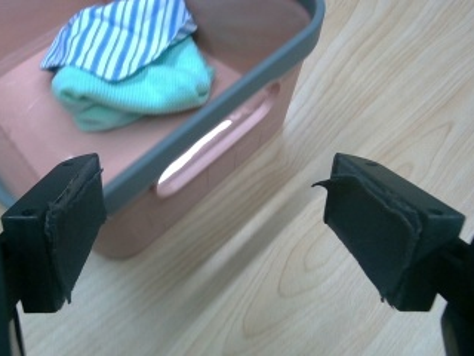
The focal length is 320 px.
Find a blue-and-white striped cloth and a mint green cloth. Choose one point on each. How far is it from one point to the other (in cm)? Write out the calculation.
Blue-and-white striped cloth: at (119, 33), depth ≈ 24.8 cm
Mint green cloth: at (138, 89), depth ≈ 22.2 cm
Offset in the image plane ≈ 5.4 cm
Depth offset = 24.8 − 22.2 = 2.6 cm
Straight-line distance = √(offset in the image plane² + depth offset²) = √(5.4² + 2.6²) = 6.0 cm
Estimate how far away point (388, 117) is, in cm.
23.2
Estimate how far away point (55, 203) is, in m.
0.074
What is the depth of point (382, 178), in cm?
8.4
